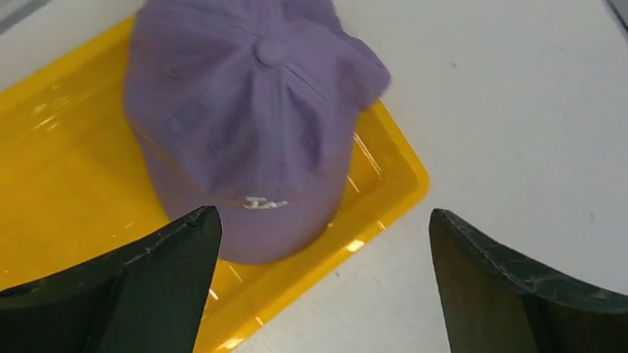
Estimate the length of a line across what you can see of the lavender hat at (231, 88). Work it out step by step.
Real size ≈ 16.2 cm
Opposite edges: (130, 46), (352, 138)
Size in the image = √((352 - 130)² + (138 - 46)²) = 240 px
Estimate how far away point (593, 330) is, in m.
0.052
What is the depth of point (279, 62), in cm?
23.2
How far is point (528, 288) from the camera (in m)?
0.077
